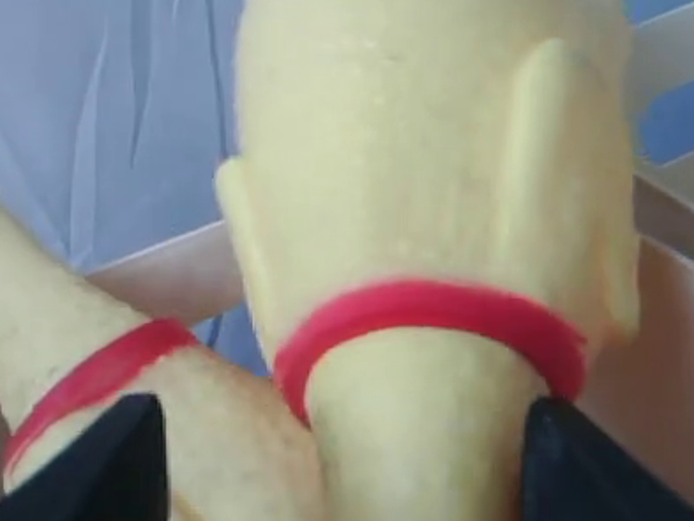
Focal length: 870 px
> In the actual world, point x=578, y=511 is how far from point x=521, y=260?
Roughly 44 millimeters.
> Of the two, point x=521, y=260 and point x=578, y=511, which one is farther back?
Point x=521, y=260.
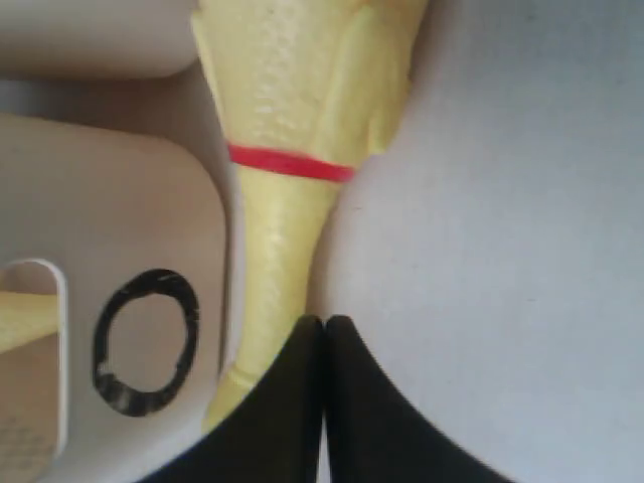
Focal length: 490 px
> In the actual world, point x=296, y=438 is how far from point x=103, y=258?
Roughly 134 millimeters.
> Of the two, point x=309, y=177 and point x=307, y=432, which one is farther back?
Point x=309, y=177.
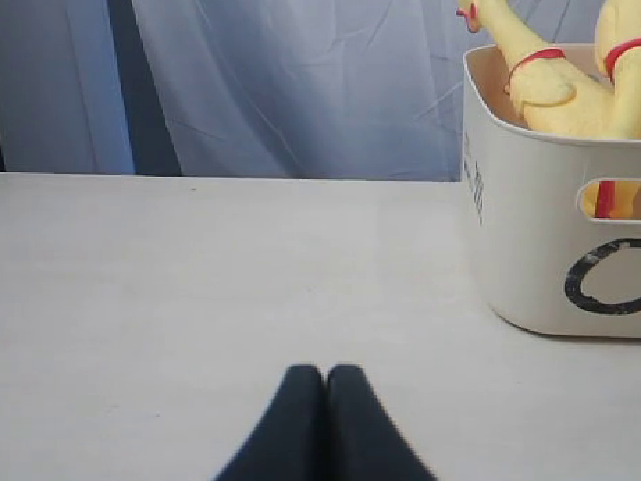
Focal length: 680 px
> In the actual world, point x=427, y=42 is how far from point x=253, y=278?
Roughly 400 millimeters.
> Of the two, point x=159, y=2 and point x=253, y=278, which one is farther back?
Point x=159, y=2.
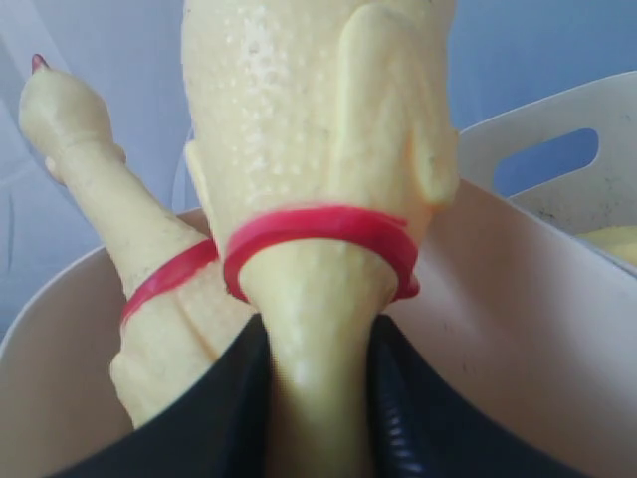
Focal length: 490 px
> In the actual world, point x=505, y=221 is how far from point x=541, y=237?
Roughly 19 millimeters.
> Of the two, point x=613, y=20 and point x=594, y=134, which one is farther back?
Point x=613, y=20.
